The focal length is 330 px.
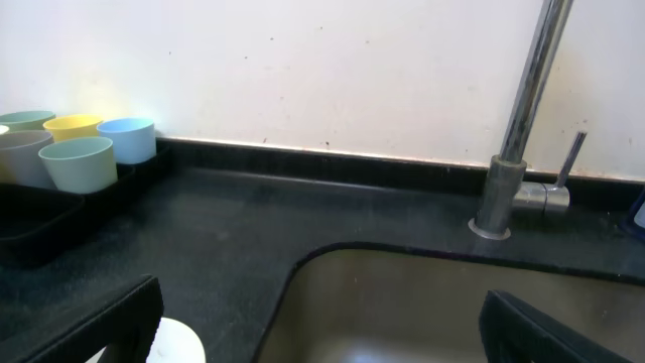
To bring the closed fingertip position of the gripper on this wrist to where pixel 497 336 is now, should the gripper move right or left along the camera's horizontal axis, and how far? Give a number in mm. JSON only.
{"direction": "right", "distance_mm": 48}

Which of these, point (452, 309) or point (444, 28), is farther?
point (444, 28)

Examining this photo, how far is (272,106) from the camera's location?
50.9cm

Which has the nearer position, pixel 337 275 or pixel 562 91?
pixel 337 275

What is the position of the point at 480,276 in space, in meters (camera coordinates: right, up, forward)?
(0.181, -0.104, 0.372)

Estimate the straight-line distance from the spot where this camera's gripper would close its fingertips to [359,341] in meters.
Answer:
0.248

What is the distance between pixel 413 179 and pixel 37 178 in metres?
0.521

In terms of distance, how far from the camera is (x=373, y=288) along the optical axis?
1.145ft

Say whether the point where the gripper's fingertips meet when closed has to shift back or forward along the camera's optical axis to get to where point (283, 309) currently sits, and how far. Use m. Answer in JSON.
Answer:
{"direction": "forward", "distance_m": 0.215}

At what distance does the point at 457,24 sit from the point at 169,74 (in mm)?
422

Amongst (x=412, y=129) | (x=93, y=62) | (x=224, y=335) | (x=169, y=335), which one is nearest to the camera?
(x=169, y=335)

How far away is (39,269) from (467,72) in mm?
556

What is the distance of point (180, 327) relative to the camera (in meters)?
0.181

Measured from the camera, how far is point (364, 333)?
0.320 metres

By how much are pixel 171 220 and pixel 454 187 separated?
40.6 centimetres

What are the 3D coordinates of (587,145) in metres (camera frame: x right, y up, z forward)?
(0.371, 0.055, 0.456)

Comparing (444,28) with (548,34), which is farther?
(444,28)

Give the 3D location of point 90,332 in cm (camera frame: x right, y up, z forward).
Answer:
(-4.9, -3.1, 6.9)

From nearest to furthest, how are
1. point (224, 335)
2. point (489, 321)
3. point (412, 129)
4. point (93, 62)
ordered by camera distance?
1. point (489, 321)
2. point (224, 335)
3. point (412, 129)
4. point (93, 62)

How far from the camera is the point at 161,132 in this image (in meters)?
0.564

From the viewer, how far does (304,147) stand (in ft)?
1.741

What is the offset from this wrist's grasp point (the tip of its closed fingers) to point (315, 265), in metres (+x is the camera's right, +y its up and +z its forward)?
(-0.006, -0.059, 0.267)

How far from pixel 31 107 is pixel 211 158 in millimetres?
350

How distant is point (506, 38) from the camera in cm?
41.6

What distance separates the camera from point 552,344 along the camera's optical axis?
6.8cm

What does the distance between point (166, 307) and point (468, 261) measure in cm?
32.5

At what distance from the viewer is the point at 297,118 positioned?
0.511 m
